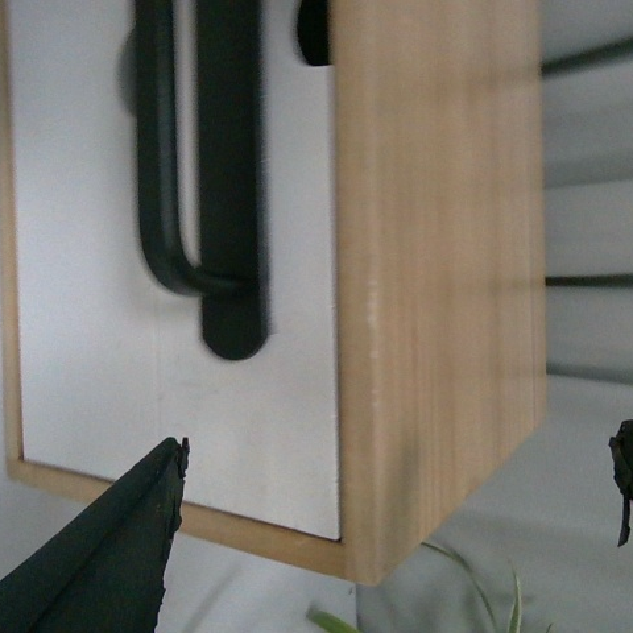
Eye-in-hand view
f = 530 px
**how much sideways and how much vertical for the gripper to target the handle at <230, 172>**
left: 4.0 centimetres, up: 2.9 centimetres

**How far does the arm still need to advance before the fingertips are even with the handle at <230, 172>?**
8.6 centimetres

